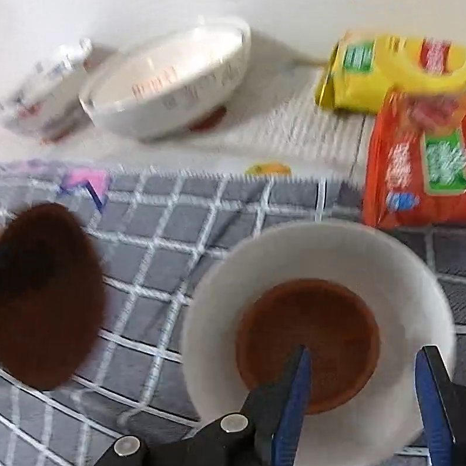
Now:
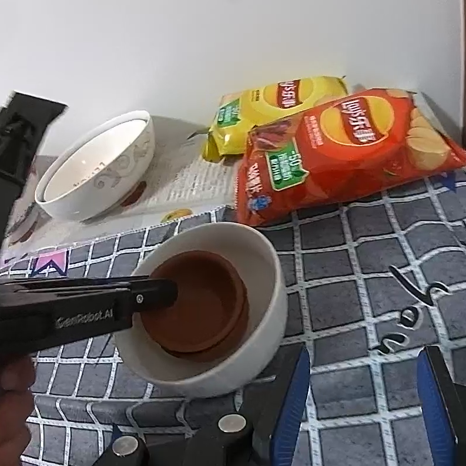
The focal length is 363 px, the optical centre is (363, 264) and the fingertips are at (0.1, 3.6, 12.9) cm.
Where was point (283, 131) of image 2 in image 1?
[448, 113]
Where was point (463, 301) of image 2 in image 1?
out of view
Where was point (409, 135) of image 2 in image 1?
out of view
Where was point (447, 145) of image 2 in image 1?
out of view
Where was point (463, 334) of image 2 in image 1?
out of view
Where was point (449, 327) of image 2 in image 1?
out of view
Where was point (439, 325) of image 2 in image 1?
out of view
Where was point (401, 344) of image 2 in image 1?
out of view
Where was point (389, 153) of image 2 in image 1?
out of view
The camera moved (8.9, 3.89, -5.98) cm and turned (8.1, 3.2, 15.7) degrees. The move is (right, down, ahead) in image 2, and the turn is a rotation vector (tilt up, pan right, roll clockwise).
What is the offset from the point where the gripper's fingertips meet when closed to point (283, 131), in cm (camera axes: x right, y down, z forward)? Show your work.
Same point in image 1: (448, 113)
Lens distortion: too large to triangulate
Depth ≈ 30.0 cm
Right of the camera ≈ -7.1 cm
Down from the camera ≈ -11.8 cm
Offset = (right, down, depth) - fingertips = (-7.1, -11.8, 30.0) - (0.1, 3.6, 12.9) = (-7.2, -15.4, 17.1) cm
Would closing now pinch that exact spot? no
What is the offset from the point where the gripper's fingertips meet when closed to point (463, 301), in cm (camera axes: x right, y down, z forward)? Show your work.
Same point in image 1: out of view, so can't triangulate
Depth ≈ 22.4 cm
Right of the camera ≈ 6.4 cm
Down from the camera ≈ 2.4 cm
Offset = (right, down, depth) - fingertips = (6.4, 2.4, 22.4) - (0.1, 3.6, 12.9) = (6.3, -1.2, 9.5) cm
Would closing now pinch that exact spot? no
